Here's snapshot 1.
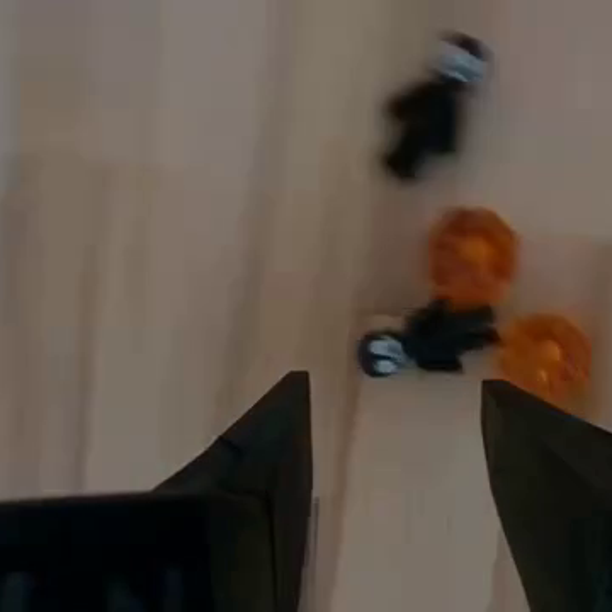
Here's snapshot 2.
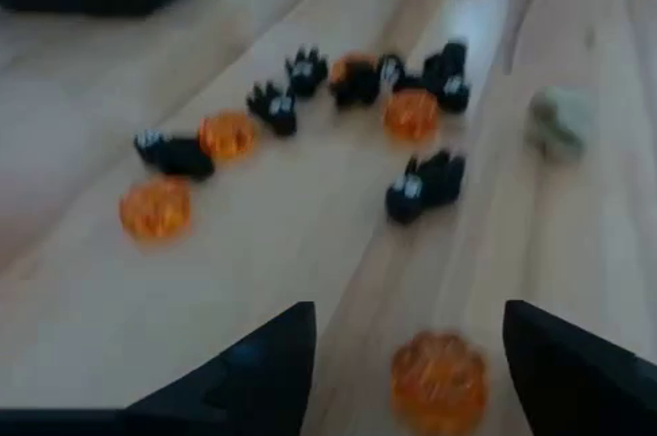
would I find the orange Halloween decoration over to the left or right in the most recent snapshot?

right

